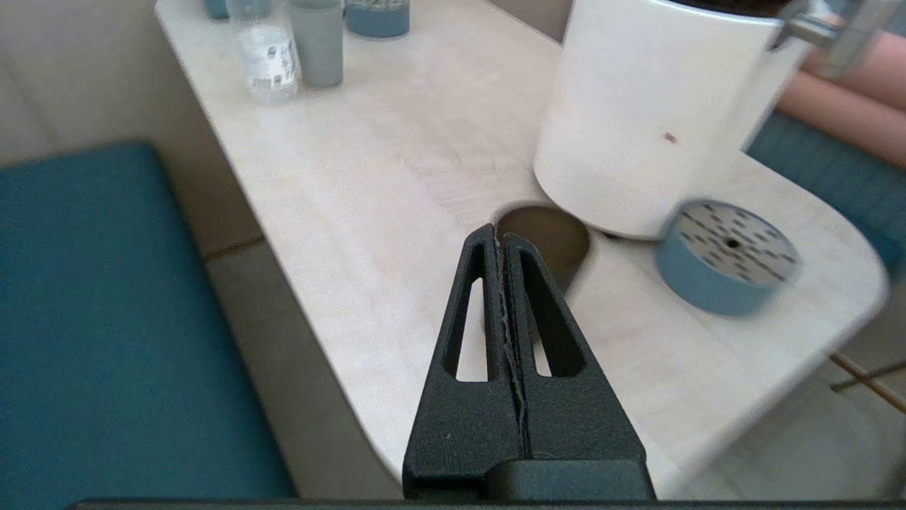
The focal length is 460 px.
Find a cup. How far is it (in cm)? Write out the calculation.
Position in the image: (313, 34)
Edges: (295, 43), (341, 43)
Size in pixels = 341 − 295 = 46 px
True size ≈ 6.7 cm
Depth = focal length × true size / size in pixels = 460 × 6.7 / 46 = 67.0 cm
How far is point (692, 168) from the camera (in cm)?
44.7
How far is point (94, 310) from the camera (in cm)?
78.2
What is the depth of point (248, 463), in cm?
63.1
